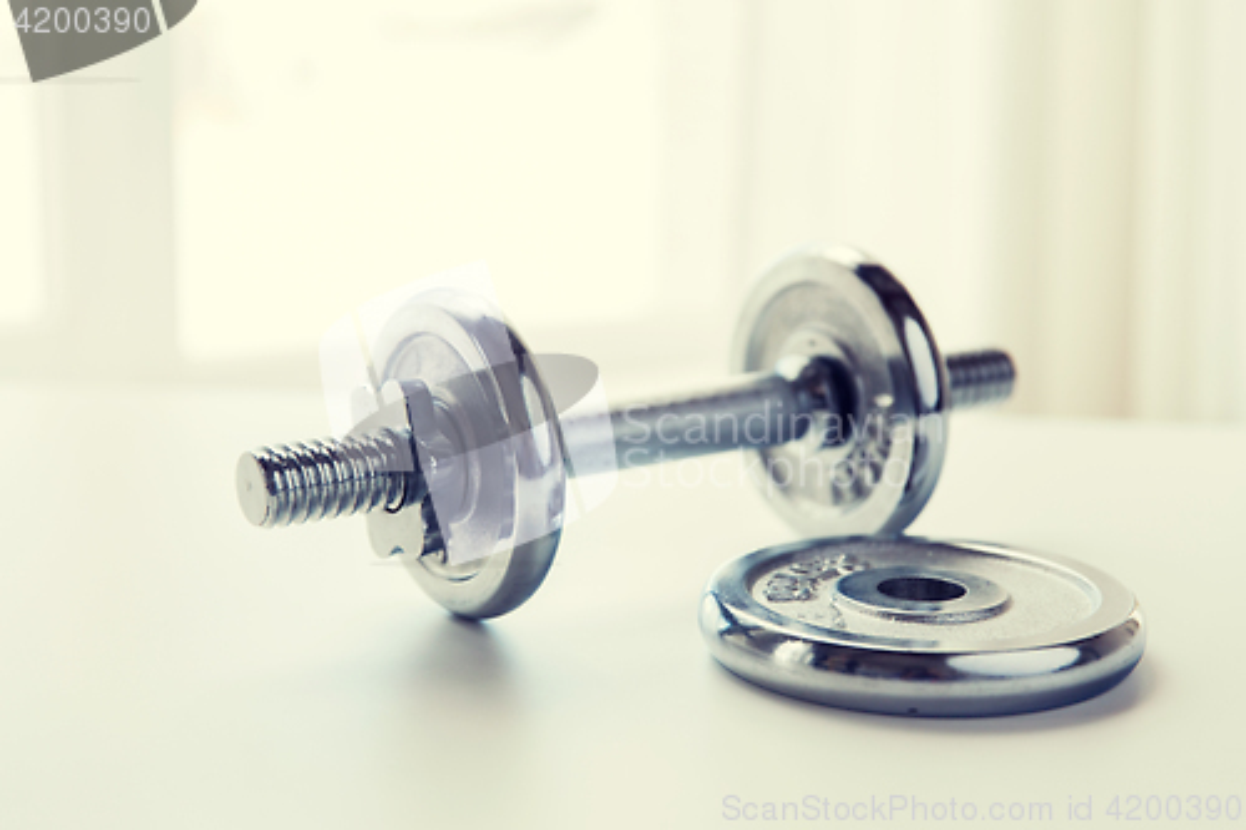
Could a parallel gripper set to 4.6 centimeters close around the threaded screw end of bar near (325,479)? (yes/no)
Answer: Yes
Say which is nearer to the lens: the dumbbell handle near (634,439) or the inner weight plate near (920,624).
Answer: The inner weight plate
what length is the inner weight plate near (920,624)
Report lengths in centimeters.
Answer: About 14.3 centimeters
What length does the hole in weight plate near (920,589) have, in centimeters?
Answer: About 3.0 centimeters
